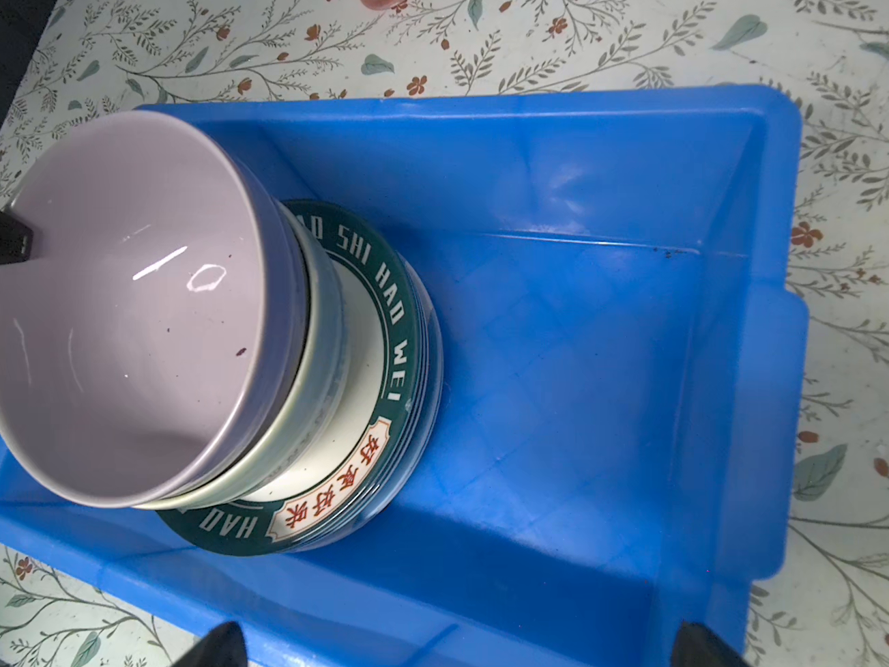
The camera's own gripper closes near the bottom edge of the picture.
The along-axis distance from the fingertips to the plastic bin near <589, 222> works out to twenty-one centimetres.
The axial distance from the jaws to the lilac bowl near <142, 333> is seventeen centimetres.
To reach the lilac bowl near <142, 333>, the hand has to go left.
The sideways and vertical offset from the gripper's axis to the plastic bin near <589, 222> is seven centimetres to the right and five centimetres up.
